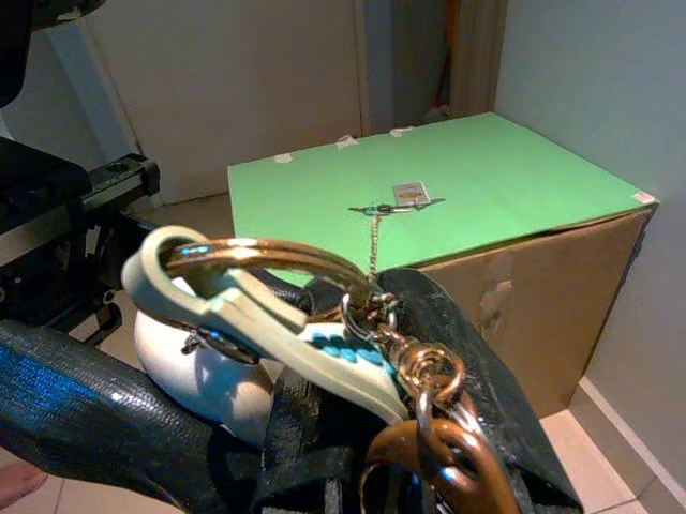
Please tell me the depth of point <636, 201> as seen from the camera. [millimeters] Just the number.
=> 648
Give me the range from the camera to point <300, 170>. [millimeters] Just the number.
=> 854
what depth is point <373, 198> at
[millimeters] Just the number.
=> 730
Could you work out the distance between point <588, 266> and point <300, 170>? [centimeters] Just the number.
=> 53
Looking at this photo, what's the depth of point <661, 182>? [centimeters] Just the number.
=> 63
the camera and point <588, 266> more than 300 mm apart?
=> Yes.
